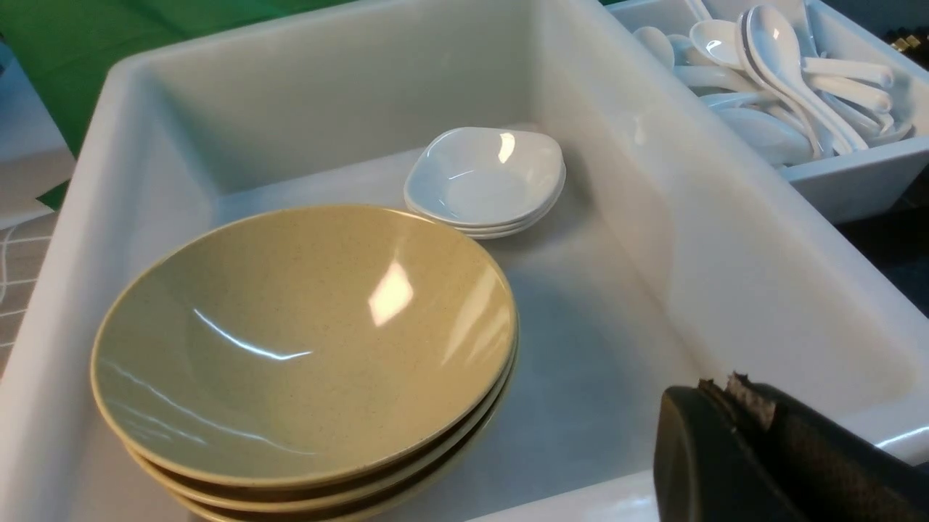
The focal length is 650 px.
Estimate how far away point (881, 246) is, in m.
0.494
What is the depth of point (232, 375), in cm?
40.6
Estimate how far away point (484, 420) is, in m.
0.331
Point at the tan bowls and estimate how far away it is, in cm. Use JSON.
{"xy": [304, 341], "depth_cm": 43.7}
